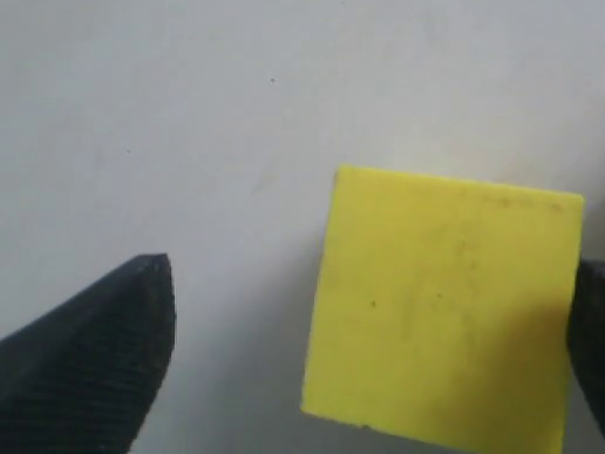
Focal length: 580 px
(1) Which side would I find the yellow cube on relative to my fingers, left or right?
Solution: Right.
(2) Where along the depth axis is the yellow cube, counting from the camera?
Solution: Approx. 13.2 cm.
